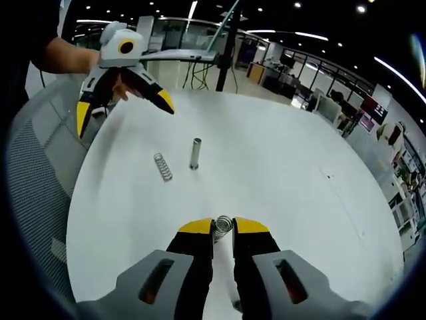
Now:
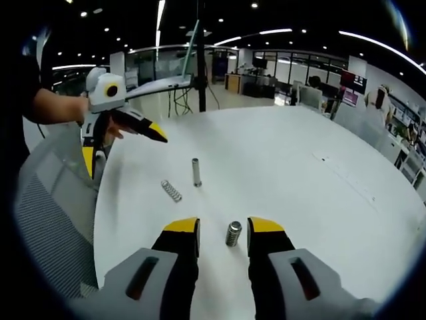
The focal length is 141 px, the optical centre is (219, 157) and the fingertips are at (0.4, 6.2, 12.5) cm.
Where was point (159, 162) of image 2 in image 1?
[159, 132]
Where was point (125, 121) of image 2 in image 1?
[134, 83]
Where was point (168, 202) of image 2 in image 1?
[156, 178]
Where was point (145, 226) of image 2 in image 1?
[127, 198]
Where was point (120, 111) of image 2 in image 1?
[131, 70]
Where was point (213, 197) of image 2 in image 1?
[206, 185]
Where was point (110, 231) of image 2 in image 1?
[92, 192]
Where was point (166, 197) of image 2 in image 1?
[156, 173]
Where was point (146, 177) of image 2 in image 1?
[141, 144]
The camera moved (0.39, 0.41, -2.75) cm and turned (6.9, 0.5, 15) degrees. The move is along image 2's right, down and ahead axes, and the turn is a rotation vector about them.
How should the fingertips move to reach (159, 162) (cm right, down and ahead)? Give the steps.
Same point in image 1: (159, 132)
Lens distortion: small
With the camera's turn undone = (159, 132) rotated by (-6.9, -0.5, -15) degrees = (156, 165)
Parallax in x = 156 - 159 = -3 px, too small to triangulate
Estimated depth ≈ 32.0 cm
Right of the camera ≈ -14.4 cm
Down from the camera ≈ 1.2 cm
From the fingertips = (right, down, depth) - fingertips = (-14.4, 1.2, 32.0) - (0.4, 6.2, 12.5) = (-14.8, -5.0, 19.5) cm
Between the fingers? no
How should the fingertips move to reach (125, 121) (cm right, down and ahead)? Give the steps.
Same point in image 1: (134, 83)
Lens distortion: too large to triangulate
Estimated depth ≈ 23.0 cm
Right of the camera ≈ -18.7 cm
Down from the camera ≈ -7.2 cm
From the fingertips = (right, down, depth) - fingertips = (-18.7, -7.2, 23.0) - (0.4, 6.2, 12.5) = (-19.1, -13.4, 10.5) cm
Between the fingers? no
